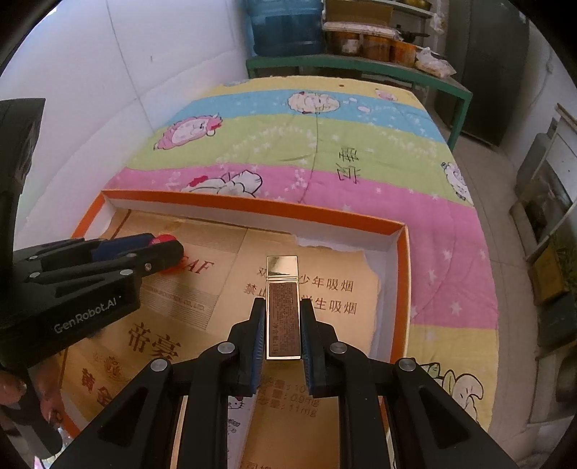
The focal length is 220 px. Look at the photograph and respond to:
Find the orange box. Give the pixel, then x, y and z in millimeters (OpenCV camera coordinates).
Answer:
(253, 204), at (-22, -29, 152)

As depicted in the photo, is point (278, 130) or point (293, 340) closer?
point (293, 340)

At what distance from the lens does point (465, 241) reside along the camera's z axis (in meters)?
0.154

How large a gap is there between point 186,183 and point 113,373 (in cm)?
19.9

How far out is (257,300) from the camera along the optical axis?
113 mm

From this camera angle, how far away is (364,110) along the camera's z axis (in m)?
0.286

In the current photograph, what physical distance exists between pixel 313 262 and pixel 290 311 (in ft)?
0.169

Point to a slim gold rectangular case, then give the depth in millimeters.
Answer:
(283,314), 109 millimeters

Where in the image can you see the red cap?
(164, 239)

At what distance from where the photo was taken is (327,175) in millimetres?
204

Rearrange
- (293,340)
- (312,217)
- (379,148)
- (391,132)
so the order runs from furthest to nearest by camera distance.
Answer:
(391,132)
(379,148)
(312,217)
(293,340)

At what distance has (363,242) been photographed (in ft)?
0.480

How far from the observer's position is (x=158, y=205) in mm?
182

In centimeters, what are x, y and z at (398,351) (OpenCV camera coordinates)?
(5.8, 5.3, 9.4)

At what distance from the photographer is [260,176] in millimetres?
209

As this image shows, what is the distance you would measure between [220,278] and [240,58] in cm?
77.9

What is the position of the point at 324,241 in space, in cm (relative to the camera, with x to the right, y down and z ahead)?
(2.9, -0.4, 15.8)

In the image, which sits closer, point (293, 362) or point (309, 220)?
point (293, 362)

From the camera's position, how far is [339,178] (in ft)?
0.661

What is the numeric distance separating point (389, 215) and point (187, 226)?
174 mm
